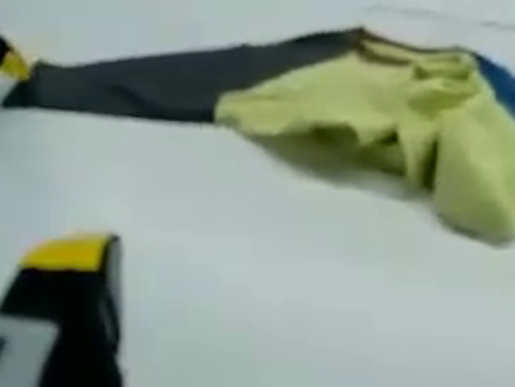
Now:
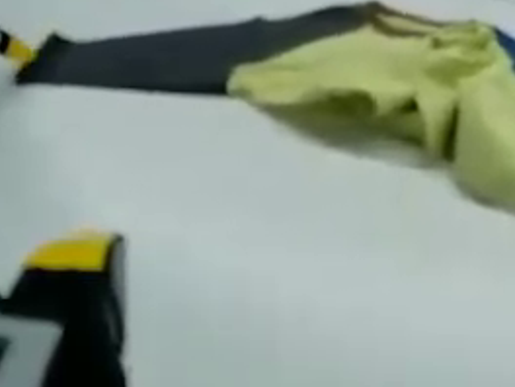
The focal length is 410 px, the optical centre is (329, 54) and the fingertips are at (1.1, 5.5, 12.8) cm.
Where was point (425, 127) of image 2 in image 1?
[405, 159]
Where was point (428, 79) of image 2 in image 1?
[409, 110]
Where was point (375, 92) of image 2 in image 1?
[357, 125]
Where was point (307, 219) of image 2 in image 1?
[291, 249]
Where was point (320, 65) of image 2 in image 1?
[305, 95]
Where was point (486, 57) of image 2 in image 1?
[468, 88]
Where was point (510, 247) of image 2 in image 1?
[490, 275]
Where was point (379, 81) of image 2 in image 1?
[361, 112]
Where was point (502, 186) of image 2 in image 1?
[481, 218]
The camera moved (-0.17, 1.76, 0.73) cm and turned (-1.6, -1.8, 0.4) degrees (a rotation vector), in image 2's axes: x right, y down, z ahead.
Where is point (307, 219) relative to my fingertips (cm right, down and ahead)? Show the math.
In image 1: (291, 249)
Lens distortion: too large to triangulate
Depth ≈ 26.2 cm
Right of the camera ≈ -1.5 cm
Down from the camera ≈ 11.2 cm
Offset = (right, down, depth) − fingertips = (-1.5, 11.2, 26.2) − (1.1, 5.5, 12.8) = (-2.6, 5.7, 13.4) cm
Between the fingers? no
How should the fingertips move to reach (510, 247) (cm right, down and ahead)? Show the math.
In image 1: (490, 275)
Lens distortion: too large to triangulate
Depth ≈ 23.1 cm
Right of the camera ≈ 11.9 cm
Down from the camera ≈ 12.8 cm
Offset = (right, down, depth) − fingertips = (11.9, 12.8, 23.1) − (1.1, 5.5, 12.8) = (10.8, 7.3, 10.3) cm
Between the fingers? no
